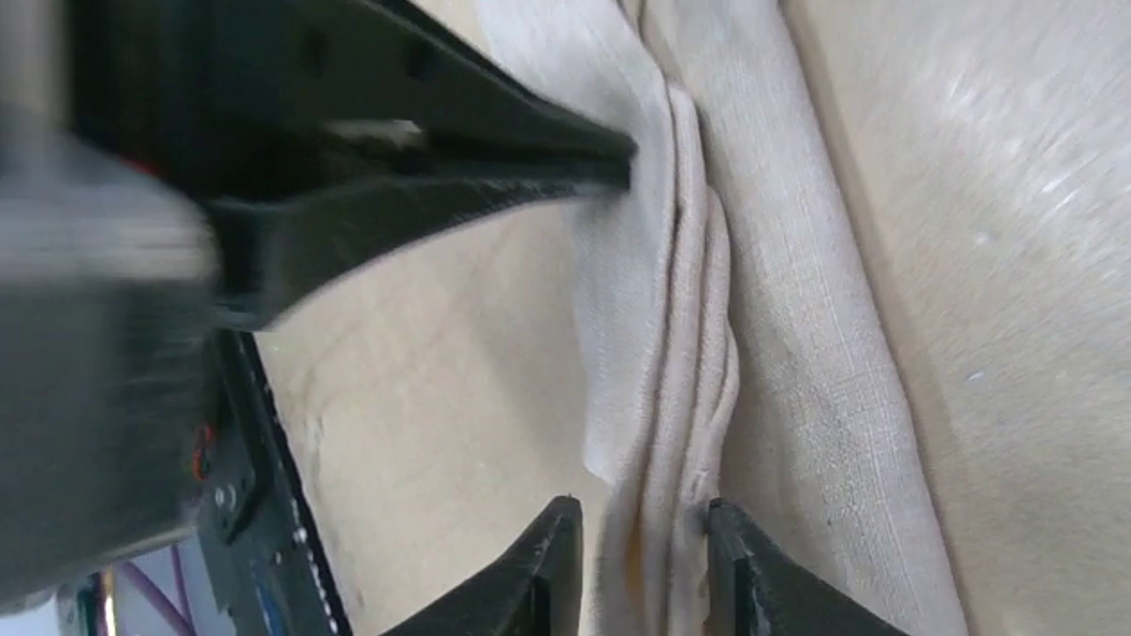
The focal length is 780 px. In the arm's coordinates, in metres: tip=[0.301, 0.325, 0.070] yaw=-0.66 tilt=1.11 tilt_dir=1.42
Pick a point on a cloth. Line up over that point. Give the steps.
Cloth: pixel (820, 471)
Going straight down, the gripper lands at: (808, 494)
Gap right in the image ≈ 0.004 m
Gap up in the image ≈ 0.006 m
Image right, in the arm's axes = (cos(yaw), sin(yaw)) = (cos(-0.66), sin(-0.66)) = (0.790, -0.613)
Image up, in the arm's axes = (-sin(yaw), cos(yaw)) = (0.613, 0.790)
Move = gap right × image right + gap up × image up = 0.004 × (0.790, -0.613) + 0.006 × (0.613, 0.790) = (0.007, 0.002) m
Goal = tip + move = (0.301, 0.325) + (0.007, 0.002) = (0.308, 0.327) m
Length of the move = √(0.007² + 0.002²) = 0.007 m
Lined up before the move (within 0.02 m)? 0.007 < 0.02, so yes
